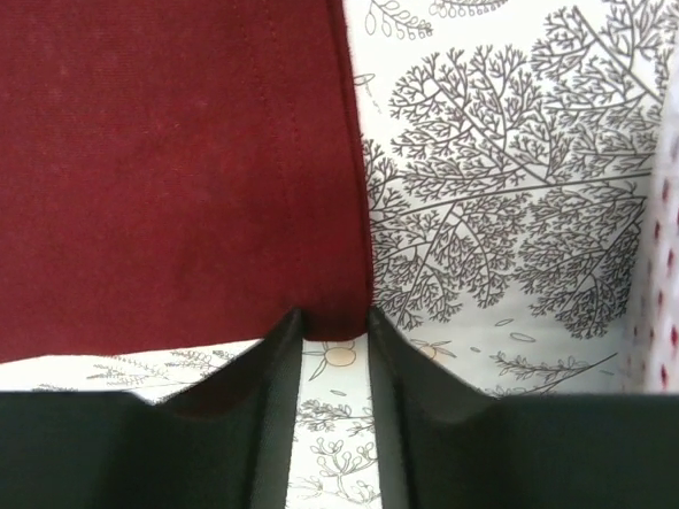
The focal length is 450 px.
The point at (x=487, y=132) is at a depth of 121 millimetres.
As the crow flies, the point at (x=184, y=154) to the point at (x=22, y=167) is 49 millimetres.
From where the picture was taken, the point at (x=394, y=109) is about 120 millimetres away.
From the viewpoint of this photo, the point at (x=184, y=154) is 126 millimetres away.
